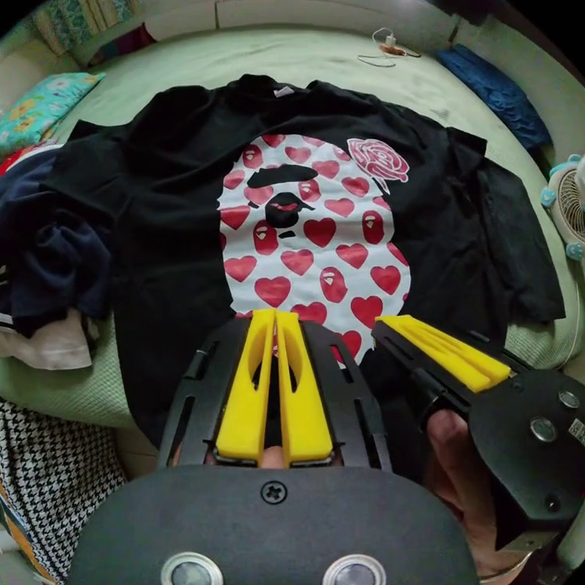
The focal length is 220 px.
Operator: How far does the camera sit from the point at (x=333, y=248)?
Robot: 26.5 cm
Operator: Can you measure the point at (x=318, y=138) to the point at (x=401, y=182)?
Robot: 14.1 cm
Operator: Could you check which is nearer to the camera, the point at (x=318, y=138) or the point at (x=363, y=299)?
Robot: The point at (x=363, y=299)
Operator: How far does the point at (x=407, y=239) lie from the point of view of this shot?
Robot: 26.8 cm
